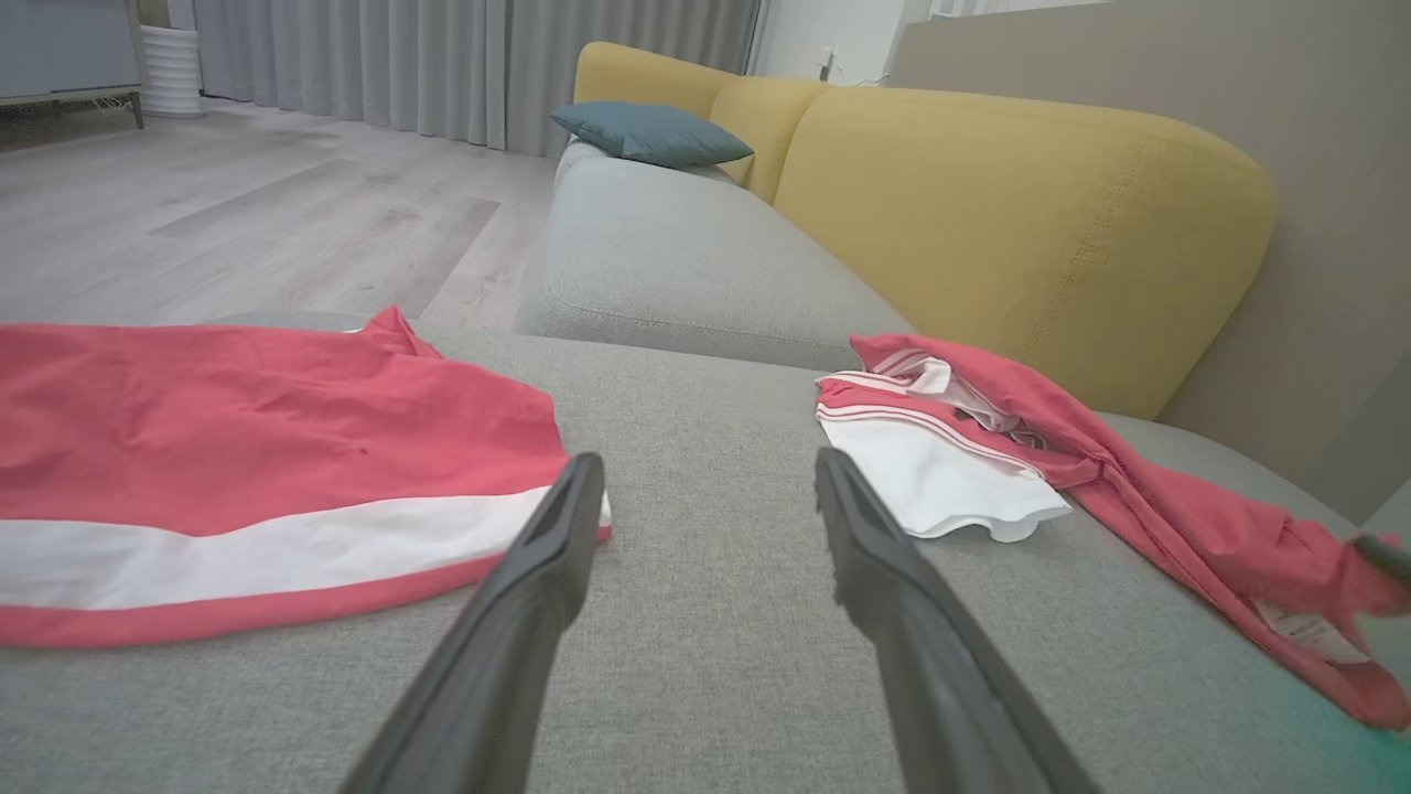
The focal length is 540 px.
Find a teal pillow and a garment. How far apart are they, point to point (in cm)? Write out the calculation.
Teal pillow: at (654, 133), depth ≈ 156.3 cm
Garment: at (267, 475), depth ≈ 22.4 cm
Offset in the image plane ≈ 86.4 cm
Depth offset = 156.3 - 22.4 = 133.9 cm
Total distance = sqrt(offset in the image plane^2 + depth offset^2) = sqrt(86.4^2 + 133.9^2) = 159.4 cm
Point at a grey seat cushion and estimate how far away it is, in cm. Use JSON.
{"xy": [674, 268], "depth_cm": 70.2}
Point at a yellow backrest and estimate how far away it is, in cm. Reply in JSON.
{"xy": [1051, 224], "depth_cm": 64.3}
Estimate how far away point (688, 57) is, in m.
3.240
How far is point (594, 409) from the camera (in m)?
0.344
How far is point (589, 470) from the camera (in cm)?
9.6
